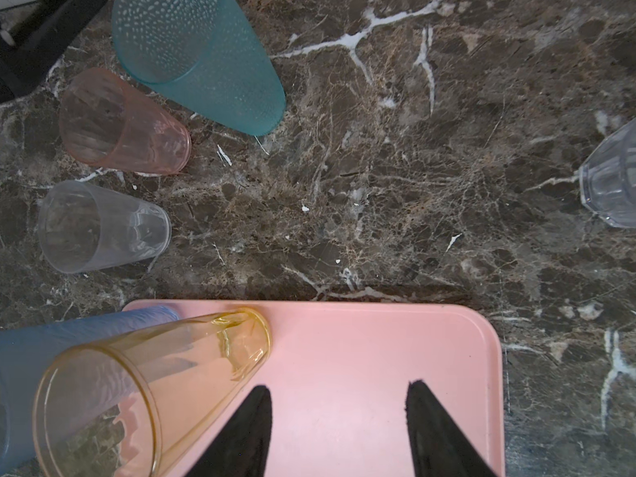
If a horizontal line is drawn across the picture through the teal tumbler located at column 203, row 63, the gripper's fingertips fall below it.
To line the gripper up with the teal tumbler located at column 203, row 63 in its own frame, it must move 104 millimeters up.
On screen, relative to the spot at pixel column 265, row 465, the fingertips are higher.
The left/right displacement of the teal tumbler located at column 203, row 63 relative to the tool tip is 84 millimeters left.
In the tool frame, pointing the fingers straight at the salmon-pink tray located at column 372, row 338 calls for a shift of 30 millimeters right and 92 millimeters down.
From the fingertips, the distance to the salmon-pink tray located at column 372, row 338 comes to 153 millimeters.
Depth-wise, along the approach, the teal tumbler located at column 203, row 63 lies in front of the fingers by 140 millimeters.
